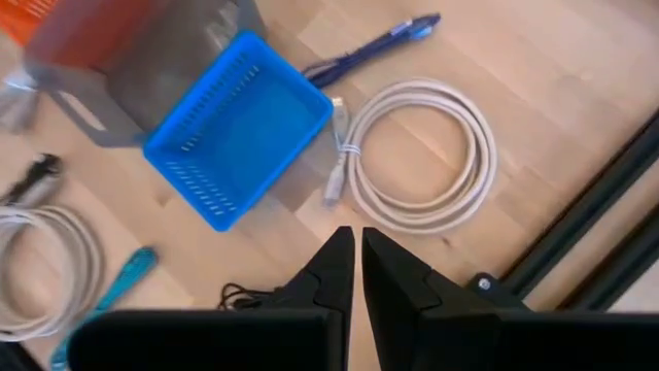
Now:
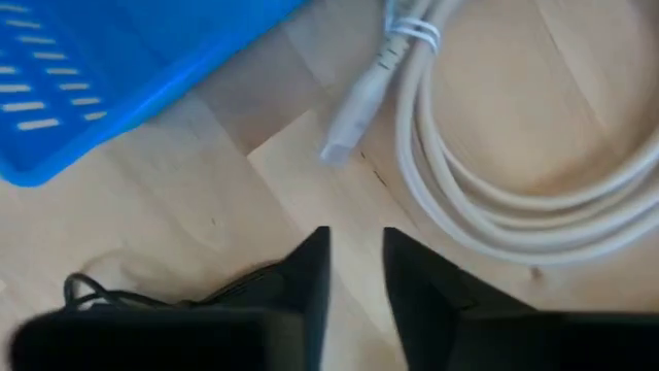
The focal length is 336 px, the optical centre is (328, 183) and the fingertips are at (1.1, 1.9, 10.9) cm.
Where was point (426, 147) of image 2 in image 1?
[366, 191]
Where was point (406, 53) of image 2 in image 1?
[346, 157]
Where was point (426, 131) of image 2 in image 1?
[363, 184]
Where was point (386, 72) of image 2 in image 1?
[341, 165]
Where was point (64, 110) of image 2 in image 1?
[223, 207]
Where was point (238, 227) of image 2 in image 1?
[295, 247]
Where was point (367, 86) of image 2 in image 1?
[335, 172]
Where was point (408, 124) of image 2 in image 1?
[354, 183]
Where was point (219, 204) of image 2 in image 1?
[285, 238]
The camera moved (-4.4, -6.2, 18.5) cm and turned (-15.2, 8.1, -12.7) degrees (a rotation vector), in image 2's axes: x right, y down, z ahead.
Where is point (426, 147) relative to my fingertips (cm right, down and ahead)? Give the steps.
In image 1: (366, 191)
Lens distortion: small
Without the rotation = (366, 191) rotated by (15.2, -8.1, 12.7) degrees = (326, 104)
Parallax in x = 326 - 426 = -100 px
Pixels from centre = 326 - 328 = -2 px
Depth = (focal length × move right - pixels from centre × move ahead) / parallax = (336 × (-4.4) - (-2) × 18.5) / (-100) = (-1478.4 - (-37)) / (-100) = -1441.4 / (-100) = 14.4 cm
Right of the camera = (x - centre x) × depth / focal length = (426 - 328) × 14.4 / 336 = 4.2 cm
Down from the camera = (y - centre y) × depth / focal length = (147 - 183) × 14.4 / 336 = -1.5 cm
Offset = (right, down, depth) - fingertips = (4.2, -1.5, 14.4) - (1.1, 1.9, 10.9) = (3.1, -3.4, 3.5) cm
Between the fingers? no
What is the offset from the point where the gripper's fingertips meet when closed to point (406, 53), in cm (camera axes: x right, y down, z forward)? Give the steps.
In image 1: (346, 157)
Lens distortion: small
Without the rotation = (346, 157) rotated by (15.2, -8.1, 12.7) degrees = (314, 63)
Parallax in x = 314 - 406 = -92 px
Pixels from centre = 314 - 328 = -14 px
Depth = (focal length × move right - pixels from centre × move ahead) / parallax = (336 × (-4.4) - (-14) × 18.5) / (-92) = (-1478.4 - (-259)) / (-92) = -1219.4 / (-92) = 13.3 cm
Right of the camera = (x - centre x) × depth / focal length = (406 - 328) × 13.3 / 336 = 3.1 cm
Down from the camera = (y - centre y) × depth / focal length = (53 - 183) × 13.3 / 336 = -5.1 cm
Offset = (right, down, depth) - fingertips = (3.1, -5.1, 13.3) - (1.1, 1.9, 10.9) = (2.0, -7.0, 2.4) cm
Between the fingers? no
